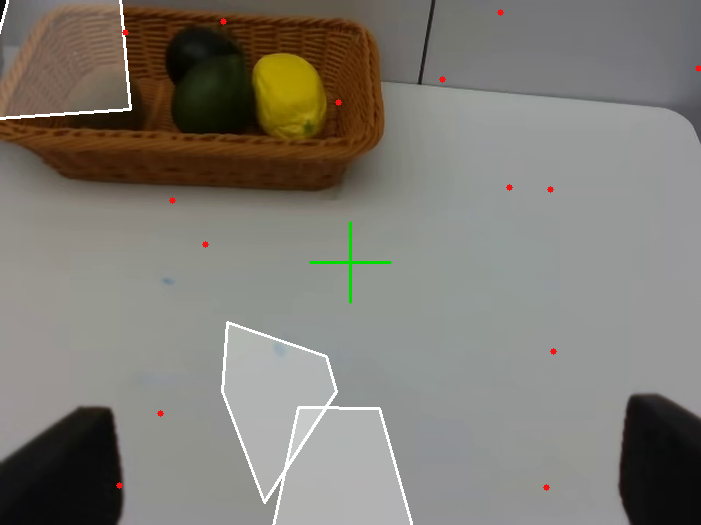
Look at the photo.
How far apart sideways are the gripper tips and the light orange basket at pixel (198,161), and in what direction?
12.0 centimeters left
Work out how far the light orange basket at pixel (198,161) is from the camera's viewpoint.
51.6 centimeters
